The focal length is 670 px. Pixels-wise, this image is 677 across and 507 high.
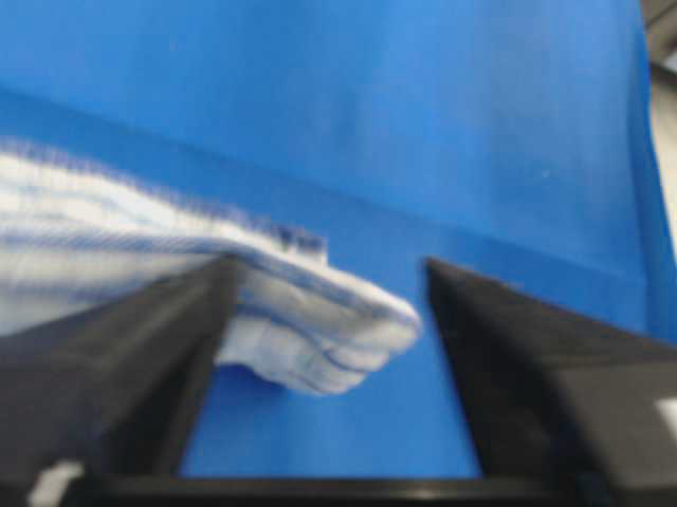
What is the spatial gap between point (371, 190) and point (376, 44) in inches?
3.27

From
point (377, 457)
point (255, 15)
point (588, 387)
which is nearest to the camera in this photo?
point (588, 387)

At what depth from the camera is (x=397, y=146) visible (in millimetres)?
315

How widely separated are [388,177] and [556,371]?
22.0cm

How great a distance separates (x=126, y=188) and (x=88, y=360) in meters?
0.163

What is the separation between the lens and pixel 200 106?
27.8 cm

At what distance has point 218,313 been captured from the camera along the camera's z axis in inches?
5.73

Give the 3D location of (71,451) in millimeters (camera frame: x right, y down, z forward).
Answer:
(-34, 27, 90)

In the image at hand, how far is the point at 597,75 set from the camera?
15.74 inches

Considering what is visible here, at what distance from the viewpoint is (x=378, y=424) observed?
0.851ft

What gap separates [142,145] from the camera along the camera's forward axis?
0.259 metres

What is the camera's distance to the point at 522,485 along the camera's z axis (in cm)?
9.9

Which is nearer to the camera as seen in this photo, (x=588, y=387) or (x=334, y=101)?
(x=588, y=387)

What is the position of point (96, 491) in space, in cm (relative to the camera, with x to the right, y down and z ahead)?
(-3.1, 3.2, 8.9)

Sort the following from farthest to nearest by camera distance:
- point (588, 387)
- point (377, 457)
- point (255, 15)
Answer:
point (255, 15) → point (377, 457) → point (588, 387)

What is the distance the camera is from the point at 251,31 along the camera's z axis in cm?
30.3

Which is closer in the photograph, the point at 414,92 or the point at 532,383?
the point at 532,383

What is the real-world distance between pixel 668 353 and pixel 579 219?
0.883ft

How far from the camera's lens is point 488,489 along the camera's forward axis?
0.099 metres

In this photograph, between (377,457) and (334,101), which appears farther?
(334,101)

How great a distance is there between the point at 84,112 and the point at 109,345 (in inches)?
7.02

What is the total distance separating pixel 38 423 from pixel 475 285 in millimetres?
84

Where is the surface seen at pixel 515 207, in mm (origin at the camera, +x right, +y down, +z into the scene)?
(93, -21, 333)
